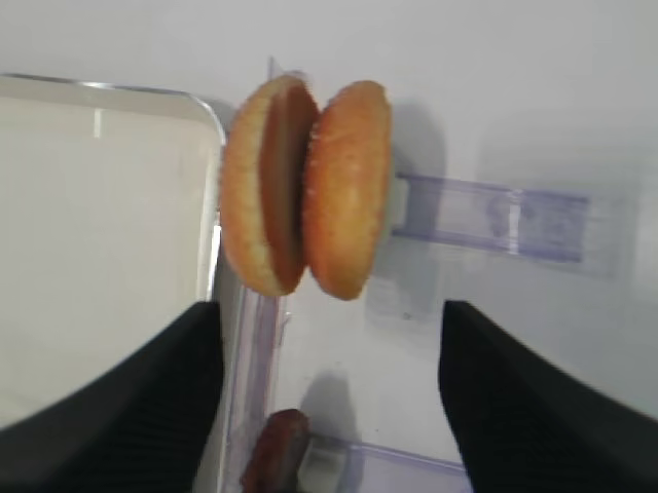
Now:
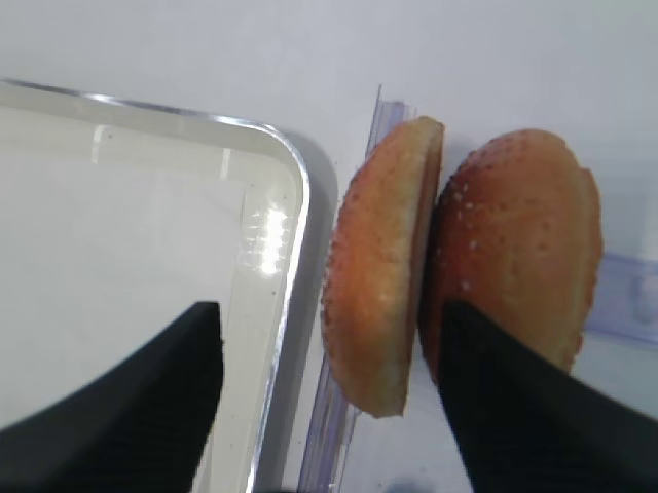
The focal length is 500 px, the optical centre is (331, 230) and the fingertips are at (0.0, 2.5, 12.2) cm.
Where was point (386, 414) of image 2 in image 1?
[267, 289]
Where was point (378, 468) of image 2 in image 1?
[304, 364]
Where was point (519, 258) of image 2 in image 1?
[337, 166]
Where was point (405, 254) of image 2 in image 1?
[255, 166]
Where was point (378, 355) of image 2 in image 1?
[246, 240]
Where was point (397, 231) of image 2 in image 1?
[248, 151]
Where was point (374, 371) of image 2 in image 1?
[246, 252]
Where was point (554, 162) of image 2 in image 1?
[364, 100]
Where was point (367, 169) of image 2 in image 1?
[237, 113]
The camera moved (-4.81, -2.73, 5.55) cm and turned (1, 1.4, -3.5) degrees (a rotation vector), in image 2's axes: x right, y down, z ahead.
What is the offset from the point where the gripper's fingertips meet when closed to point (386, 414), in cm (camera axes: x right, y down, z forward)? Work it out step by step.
In image 1: (267, 289)
Lens distortion: small
With the camera's turn undone = (267, 289) rotated by (-1, -1.4, 3.5) degrees = (251, 294)
Parallax in x = 251 − 386 = -135 px
Pixels from centre = 251 − 331 = -80 px
Depth = (focal length × move right − pixels from centre × move ahead) ÷ parallax = (500 × (-4.81) − (-80) × 5.55) ÷ (-135) = (-2405 − (-444)) ÷ (-135) = -1961 ÷ (-135) = 14.5 cm
Right of the camera = (x − centre x) × depth ÷ focal length = (386 − 331) × 14.5 ÷ 500 = 1.6 cm
Down from the camera = (y − centre y) × depth ÷ focal length = (414 − 230) × 14.5 ÷ 500 = 5.3 cm
Offset = (right, down, depth) − fingertips = (1.6, 5.3, 14.5) − (0.0, 2.5, 12.2) = (1.6, 2.8, 2.3) cm
If I closed now, would that point be between the fingertips? no
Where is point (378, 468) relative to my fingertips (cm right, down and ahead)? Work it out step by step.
In image 1: (304, 364)
Lens distortion: small
With the camera's turn undone = (304, 364) rotated by (-1, -1.4, 3.5) degrees = (283, 371)
Parallax in y = 371 − 468 = -97 px
Pixels from centre = 371 − 230 = 141 px
Depth = (focal length × move down − pixels from centre × move ahead) ÷ parallax = (500 × (-2.73) − 141 × 5.55) ÷ (-97) = (-1365 − 782.55) ÷ (-97) = -2147.55 ÷ (-97) = 22.1 cm
Right of the camera = (x − centre x) × depth ÷ focal length = (378 − 331) × 22.1 ÷ 500 = 2.1 cm
Down from the camera = (y − centre y) × depth ÷ focal length = (468 − 230) × 22.1 ÷ 500 = 10.5 cm
Offset = (right, down, depth) − fingertips = (2.1, 10.5, 22.1) − (0.0, 2.5, 12.2) = (2.1, 8.0, 9.9) cm
If I closed now, would that point be between the fingertips? no
